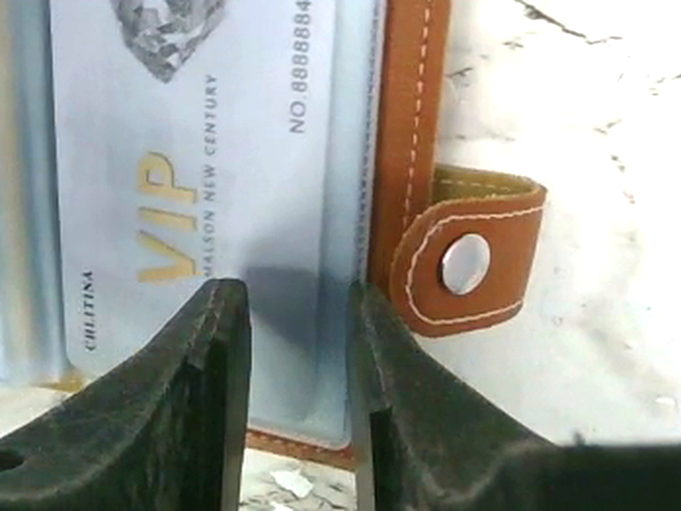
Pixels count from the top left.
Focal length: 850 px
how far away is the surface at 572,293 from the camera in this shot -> Approximately 157mm
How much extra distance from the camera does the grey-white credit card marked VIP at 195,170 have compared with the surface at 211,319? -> Approximately 28mm
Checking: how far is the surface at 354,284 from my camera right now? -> Approximately 142mm
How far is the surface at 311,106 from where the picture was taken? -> Approximately 140mm
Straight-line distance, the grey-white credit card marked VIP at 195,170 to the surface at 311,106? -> Approximately 26mm
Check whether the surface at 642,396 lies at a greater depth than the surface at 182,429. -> Yes
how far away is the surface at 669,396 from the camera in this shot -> Approximately 160mm
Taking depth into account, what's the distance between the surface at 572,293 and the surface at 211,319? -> Approximately 70mm
